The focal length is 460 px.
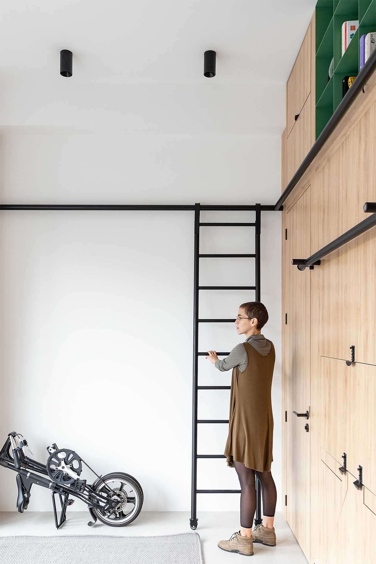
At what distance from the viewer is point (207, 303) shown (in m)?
3.56

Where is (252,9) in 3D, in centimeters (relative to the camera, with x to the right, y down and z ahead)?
(37, -156, 266)

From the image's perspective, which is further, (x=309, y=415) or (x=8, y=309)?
(x=8, y=309)

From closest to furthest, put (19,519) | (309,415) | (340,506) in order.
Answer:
1. (340,506)
2. (309,415)
3. (19,519)

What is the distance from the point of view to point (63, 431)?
11.5ft

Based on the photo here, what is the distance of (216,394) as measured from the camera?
11.5 ft

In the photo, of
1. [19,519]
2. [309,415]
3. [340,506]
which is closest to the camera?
[340,506]

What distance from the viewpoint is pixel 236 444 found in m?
2.83

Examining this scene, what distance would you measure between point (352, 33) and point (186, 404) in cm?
260

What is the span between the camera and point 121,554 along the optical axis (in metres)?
2.81

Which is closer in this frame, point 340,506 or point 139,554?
point 340,506

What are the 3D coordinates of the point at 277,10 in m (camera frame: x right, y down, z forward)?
(0.51, -1.55, 2.66)

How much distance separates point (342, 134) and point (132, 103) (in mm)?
1926

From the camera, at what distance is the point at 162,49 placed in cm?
305

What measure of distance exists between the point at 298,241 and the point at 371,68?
1.55 meters

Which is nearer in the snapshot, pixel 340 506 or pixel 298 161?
pixel 340 506

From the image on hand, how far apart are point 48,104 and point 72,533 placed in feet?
9.97

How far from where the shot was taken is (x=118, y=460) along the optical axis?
137 inches

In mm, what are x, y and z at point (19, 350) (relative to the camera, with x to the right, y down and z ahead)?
(-1290, 524, 3564)

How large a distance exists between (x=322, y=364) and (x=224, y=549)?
1379mm

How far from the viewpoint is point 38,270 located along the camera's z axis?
142 inches

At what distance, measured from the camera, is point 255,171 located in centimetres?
364

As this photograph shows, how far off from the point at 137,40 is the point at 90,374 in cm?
236
